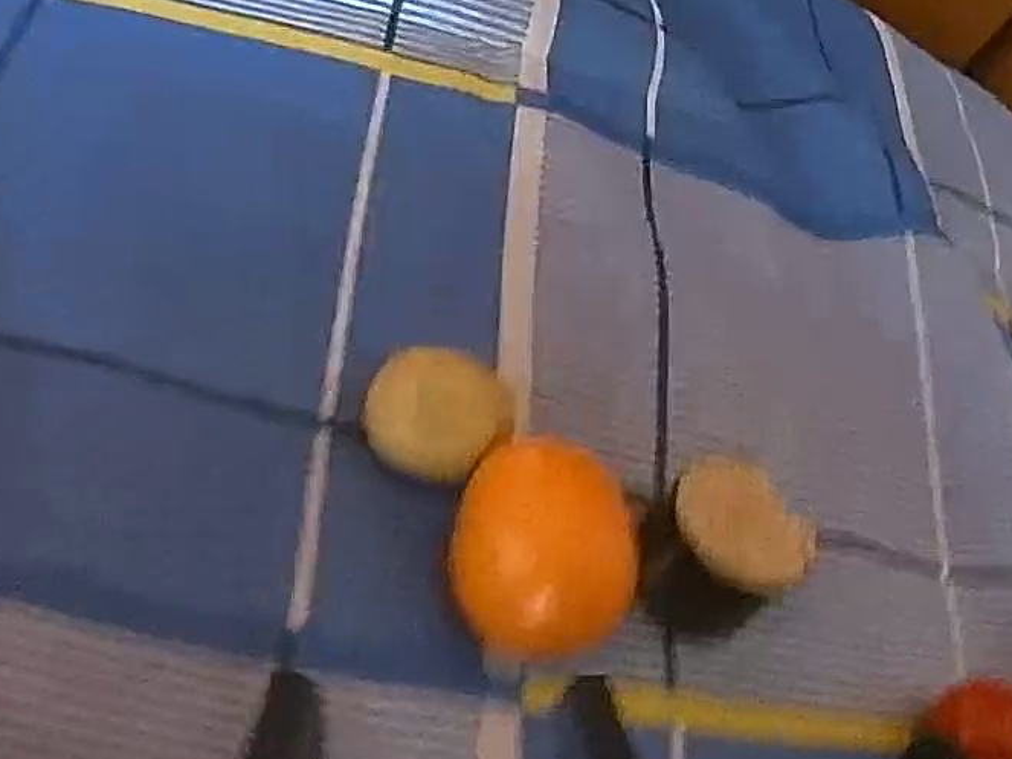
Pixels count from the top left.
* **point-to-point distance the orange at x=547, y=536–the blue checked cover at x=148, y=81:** 0.145 metres.
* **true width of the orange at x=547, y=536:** 0.034 metres.
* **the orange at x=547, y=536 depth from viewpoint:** 0.159 metres.
